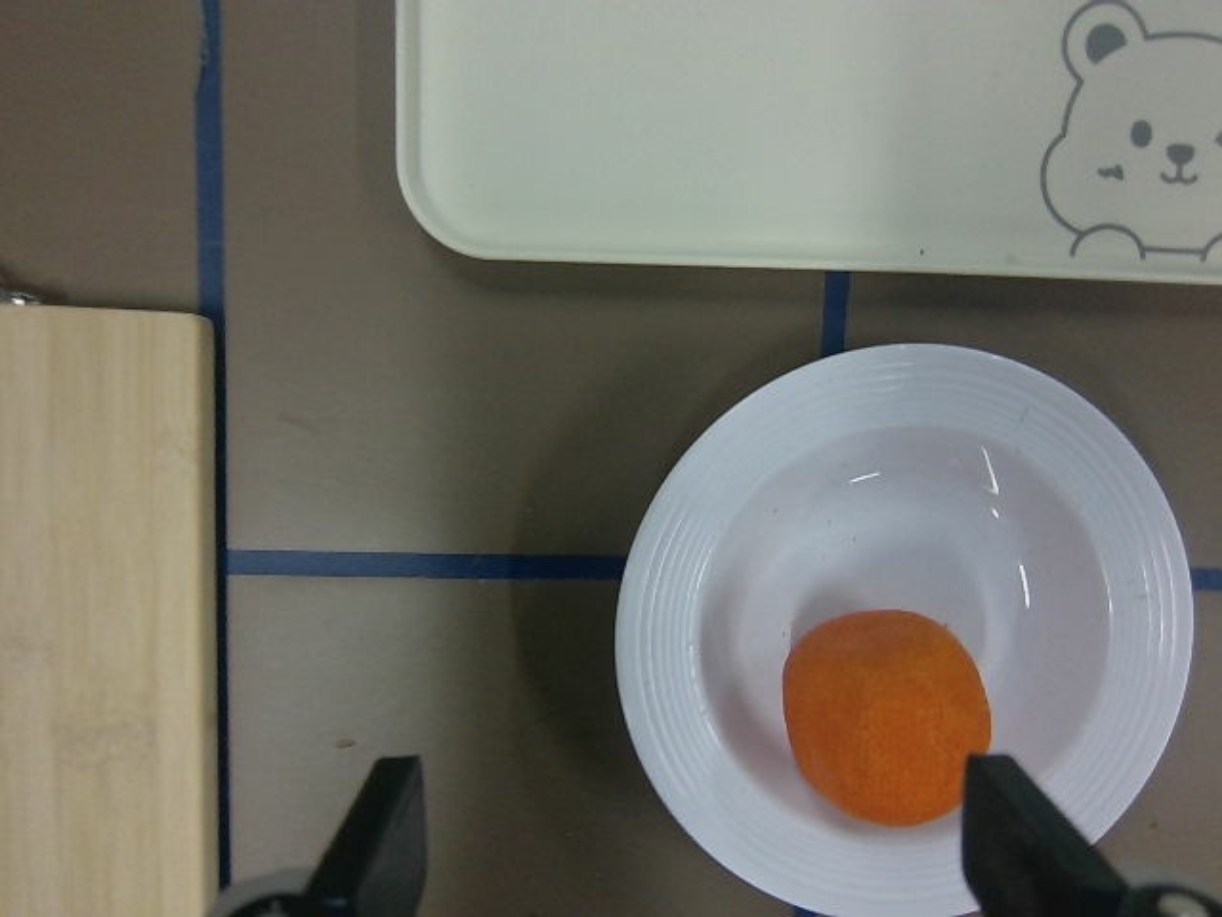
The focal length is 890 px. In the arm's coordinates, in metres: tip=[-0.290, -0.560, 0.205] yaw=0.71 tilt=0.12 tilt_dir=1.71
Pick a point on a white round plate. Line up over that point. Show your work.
White round plate: at (940, 482)
Going straight down, the gripper lands at: (623, 610)
Gap right in the image ≈ 0.129 m
Gap up in the image ≈ 0.045 m
Image right, in the arm's axes = (cos(yaw), sin(yaw)) = (cos(0.71), sin(0.71)) = (0.758, 0.652)
Image up, in the arm's axes = (-sin(yaw), cos(yaw)) = (-0.652, 0.758)
Move = gap right · image right + gap up · image up = 0.129 · (0.758, 0.652) + 0.045 · (-0.652, 0.758) = (0.068, 0.118) m
Target = tip + move = (-0.290, -0.560) + (0.068, 0.118) = (-0.222, -0.442) m
Length of the move = √(0.068² + 0.118²) = 0.136 m
Lined up before the move (within 0.02 m)? 0.136 ≥ 0.02, so no
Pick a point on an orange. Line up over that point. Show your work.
Orange: at (888, 717)
Going straight down, the gripper lands at: (623, 610)
Gap right in the image ≈ 0.089 m
Gap up in the image ≈ -0.034 m
Image right, in the arm's axes = (cos(yaw), sin(yaw)) = (cos(0.71), sin(0.71)) = (0.758, 0.652)
Image up, in the arm's axes = (-sin(yaw), cos(yaw)) = (-0.652, 0.758)
Move = gap right · image right + gap up · image up = 0.089 · (0.758, 0.652) + (-0.034) · (-0.652, 0.758) = (0.090, 0.032) m
Target = tip + move = (-0.290, -0.560) + (0.090, 0.032) = (-0.200, -0.528) m
Length of the move = √(0.090² + 0.032²) = 0.096 m
Lined up before the move (within 0.02 m)? 0.096 ≥ 0.02, so no
